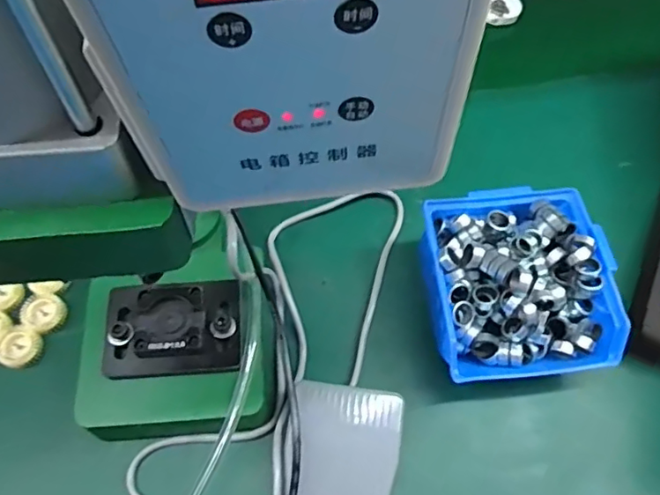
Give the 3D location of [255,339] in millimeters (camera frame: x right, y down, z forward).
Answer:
(-52, 64, 391)

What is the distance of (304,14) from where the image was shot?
0.128 m

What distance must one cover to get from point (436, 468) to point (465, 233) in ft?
0.559

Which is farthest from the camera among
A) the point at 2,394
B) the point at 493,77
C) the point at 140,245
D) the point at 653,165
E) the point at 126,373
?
the point at 493,77

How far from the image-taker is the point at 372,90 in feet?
0.498

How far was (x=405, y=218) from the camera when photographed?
1.616ft

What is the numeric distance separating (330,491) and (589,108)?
443mm

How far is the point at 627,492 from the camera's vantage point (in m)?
0.391

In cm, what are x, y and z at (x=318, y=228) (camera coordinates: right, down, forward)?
(-1.0, -1.6, 49.3)

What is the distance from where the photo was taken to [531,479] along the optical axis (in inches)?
15.56

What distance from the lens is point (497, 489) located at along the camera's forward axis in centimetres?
39.2

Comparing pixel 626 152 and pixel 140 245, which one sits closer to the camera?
pixel 140 245

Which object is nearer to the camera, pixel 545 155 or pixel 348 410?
pixel 348 410

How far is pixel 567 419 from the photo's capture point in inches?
16.38

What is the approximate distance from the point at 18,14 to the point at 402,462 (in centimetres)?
36.1

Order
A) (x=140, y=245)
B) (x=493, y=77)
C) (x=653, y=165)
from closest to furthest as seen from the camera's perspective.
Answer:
(x=140, y=245)
(x=653, y=165)
(x=493, y=77)

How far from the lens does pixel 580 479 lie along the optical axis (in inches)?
15.57

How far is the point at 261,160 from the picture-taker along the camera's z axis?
17.4 centimetres

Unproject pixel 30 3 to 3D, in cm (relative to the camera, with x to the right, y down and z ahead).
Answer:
(-7.1, -5.7, 13.5)

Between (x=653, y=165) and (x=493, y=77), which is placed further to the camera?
(x=493, y=77)

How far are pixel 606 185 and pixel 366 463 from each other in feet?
1.127

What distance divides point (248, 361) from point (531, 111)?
0.391 meters

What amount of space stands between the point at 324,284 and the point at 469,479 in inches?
7.21
